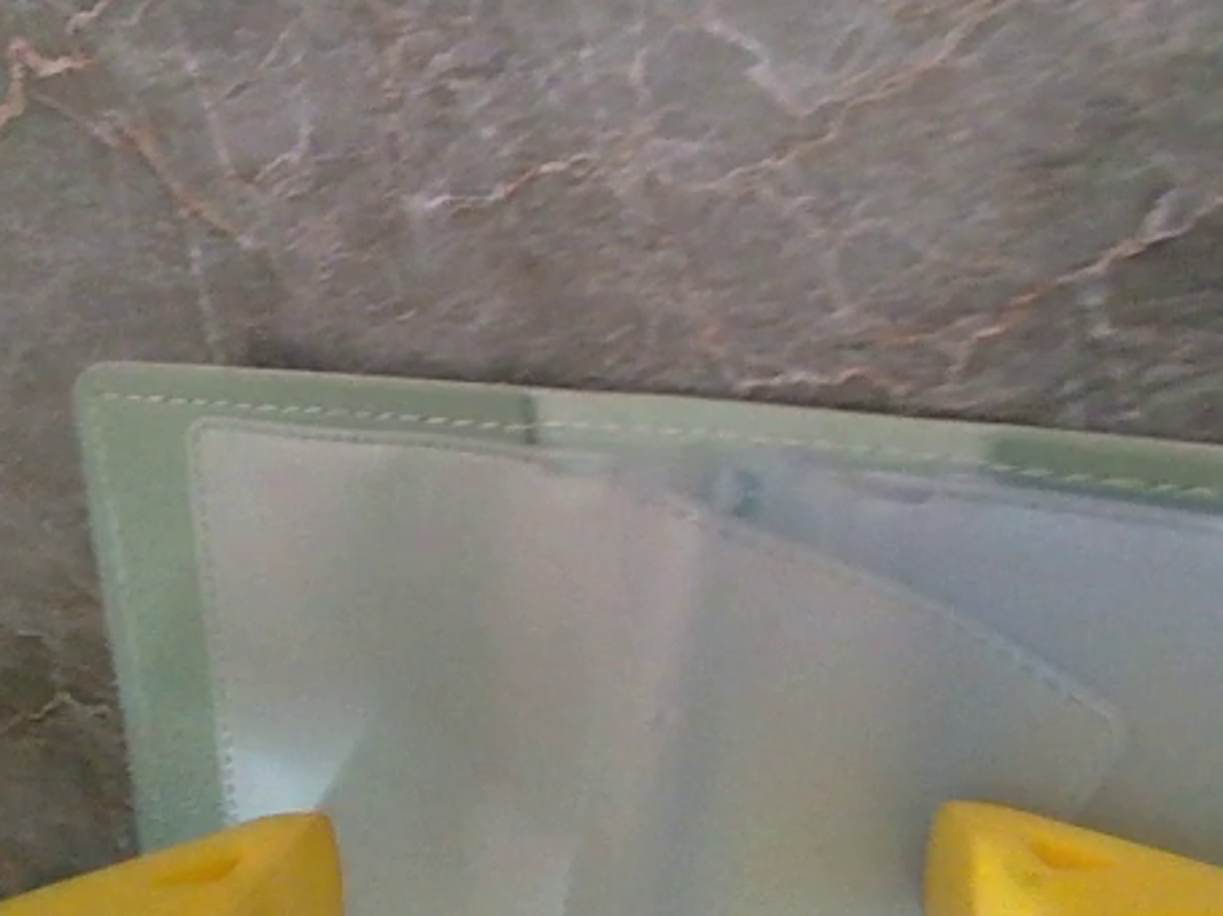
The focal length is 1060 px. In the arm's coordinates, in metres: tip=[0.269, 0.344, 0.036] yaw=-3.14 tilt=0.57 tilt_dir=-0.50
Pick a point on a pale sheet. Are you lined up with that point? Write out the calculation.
Pale sheet: at (831, 734)
Spot straight below the gripper: (690, 790)
Offset right in the picture ≈ 0.014 m
Offset up in the picture ≈ 0.009 m
Picture right, in the arm's axes = (cos(yaw), sin(yaw)) = (cos(-3.14), sin(-3.14)) = (-1.000, -0.002)
Picture up, in the arm's axes = (-sin(yaw), cos(yaw)) = (0.002, -1.000)
Move = offset right * picture right + offset up * picture up = 0.014 * (-1.000, -0.002) + 0.009 * (0.002, -1.000) = (-0.014, -0.009) m
Target = tip + move = (0.269, 0.344) + (-0.014, -0.009) = (0.255, 0.335) m
Length of the move = sqrt((-0.014)^2 + (-0.009)^2) = 0.017 m
Lined up (within 0.02 m)? 0.017 < 0.02, so yes
